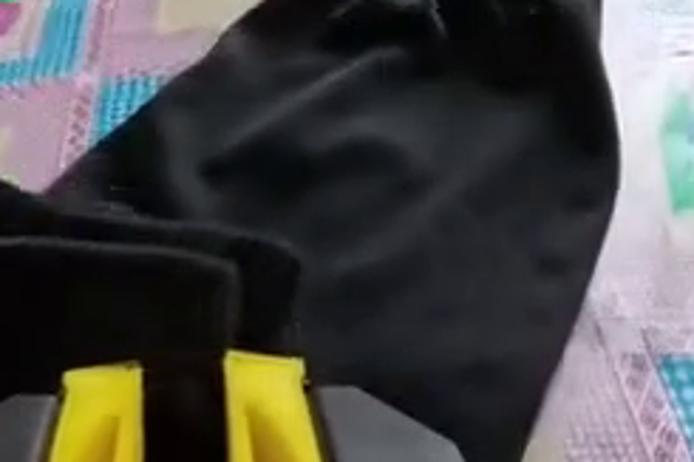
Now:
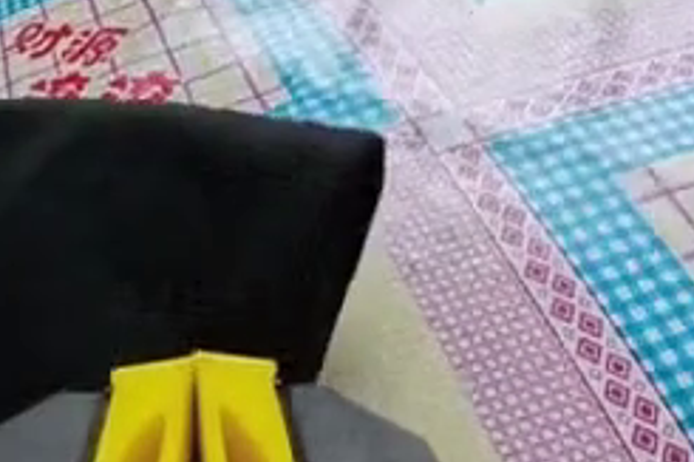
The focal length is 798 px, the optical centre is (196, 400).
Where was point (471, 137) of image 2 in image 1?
[644, 350]
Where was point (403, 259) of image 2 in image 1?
[564, 454]
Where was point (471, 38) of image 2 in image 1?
[661, 250]
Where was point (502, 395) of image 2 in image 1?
out of view
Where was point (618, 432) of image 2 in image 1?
out of view
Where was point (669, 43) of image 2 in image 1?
out of view
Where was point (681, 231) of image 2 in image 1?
out of view
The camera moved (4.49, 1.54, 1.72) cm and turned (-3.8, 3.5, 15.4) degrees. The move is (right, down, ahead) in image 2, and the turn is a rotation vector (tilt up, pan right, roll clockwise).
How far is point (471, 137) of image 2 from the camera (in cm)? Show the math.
In image 1: (644, 350)
Lens distortion: too large to triangulate
Estimated depth ≈ 29.1 cm
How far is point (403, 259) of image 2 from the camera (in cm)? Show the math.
In image 1: (564, 454)
Lens distortion: too large to triangulate
Estimated depth ≈ 27.2 cm
